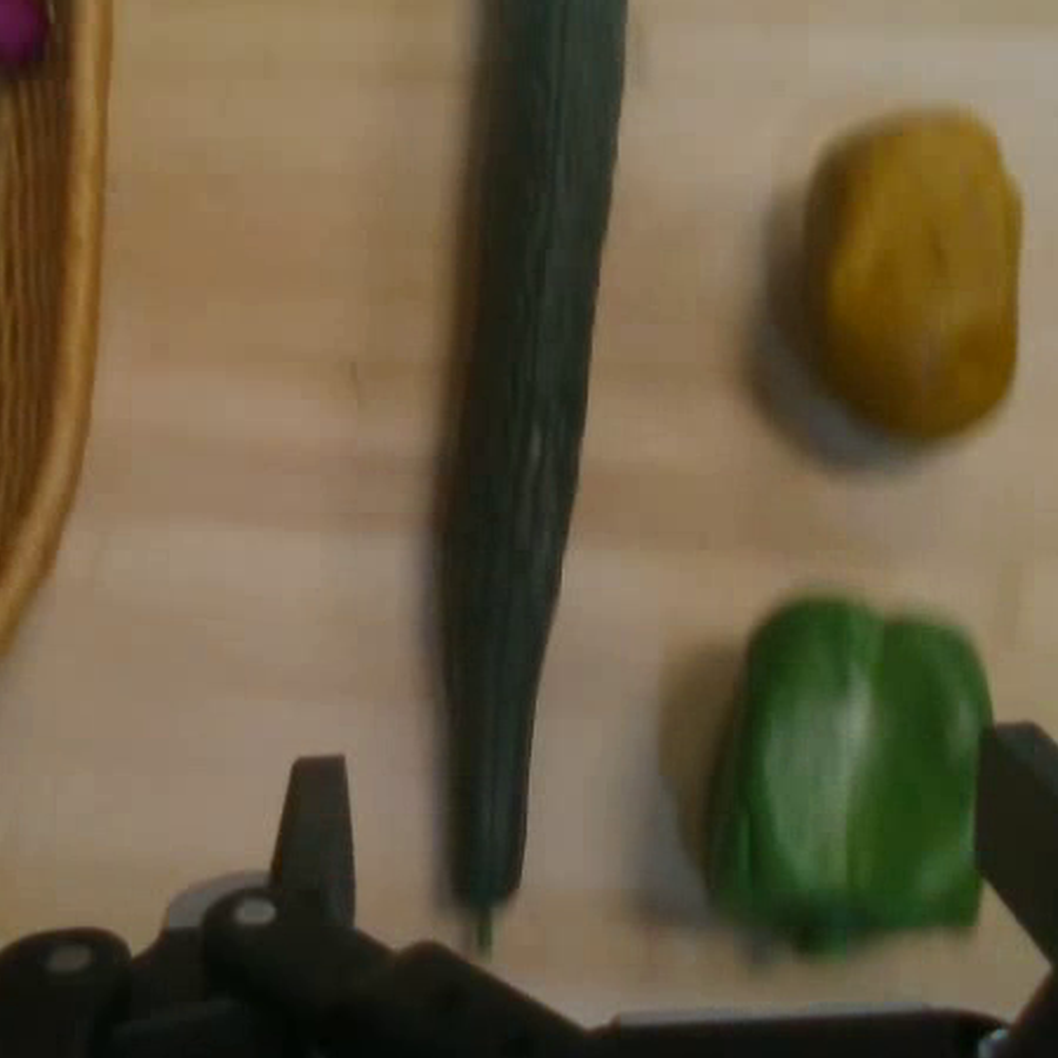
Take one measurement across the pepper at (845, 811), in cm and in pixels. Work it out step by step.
Actual size ≈ 9.3 cm
Opposite edges: (837, 954), (858, 602)
Apparent size = √((858 − 837)² + (954 − 602)²) = 353 px
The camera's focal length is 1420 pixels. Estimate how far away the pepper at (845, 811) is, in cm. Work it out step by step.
Depth = focal length × actual size ÷ apparent size = 1420 × 9.3 ÷ 353 = 37.4 cm
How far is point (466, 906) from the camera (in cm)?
39.2
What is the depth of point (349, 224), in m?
0.44
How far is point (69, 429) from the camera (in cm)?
34.8
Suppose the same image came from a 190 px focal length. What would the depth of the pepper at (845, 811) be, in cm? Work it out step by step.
Depth = focal length × actual size ÷ apparent size = 190 × 9.3 ÷ 353 = 5.0 cm
